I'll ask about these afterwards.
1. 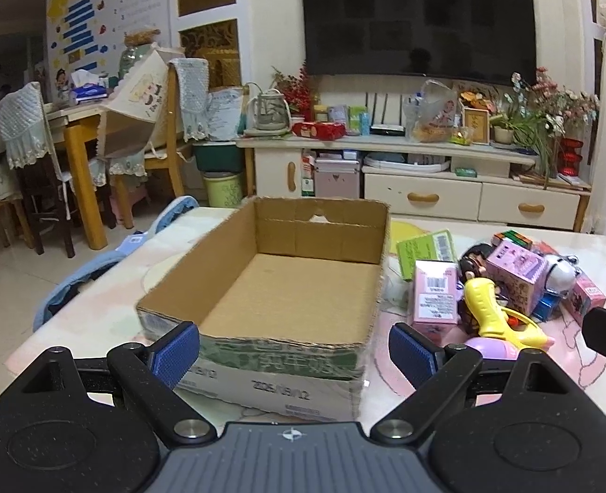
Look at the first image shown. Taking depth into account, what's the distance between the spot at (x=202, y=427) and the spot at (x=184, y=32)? 2.09 m
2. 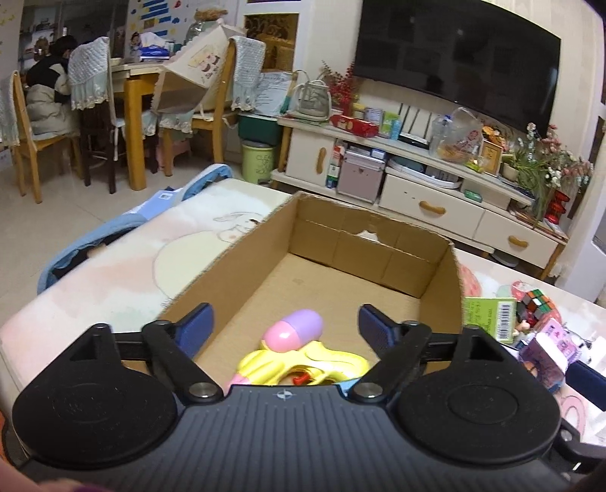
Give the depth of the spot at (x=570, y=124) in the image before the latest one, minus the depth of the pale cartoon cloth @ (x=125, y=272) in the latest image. 0.80 m
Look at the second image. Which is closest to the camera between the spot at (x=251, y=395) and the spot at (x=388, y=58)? the spot at (x=251, y=395)
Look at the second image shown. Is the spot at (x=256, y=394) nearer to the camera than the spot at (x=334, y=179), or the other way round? the spot at (x=256, y=394)
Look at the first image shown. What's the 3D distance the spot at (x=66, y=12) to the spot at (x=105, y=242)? 1.97 m
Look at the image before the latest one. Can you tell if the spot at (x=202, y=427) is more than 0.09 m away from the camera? no
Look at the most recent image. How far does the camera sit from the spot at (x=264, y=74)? 1.46 m
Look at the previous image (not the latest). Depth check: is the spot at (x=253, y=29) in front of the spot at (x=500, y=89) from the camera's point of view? no
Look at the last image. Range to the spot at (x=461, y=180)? 1.13 m
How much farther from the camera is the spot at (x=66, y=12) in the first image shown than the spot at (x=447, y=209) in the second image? 0.60 m
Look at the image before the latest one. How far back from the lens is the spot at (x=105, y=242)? 1.51 m
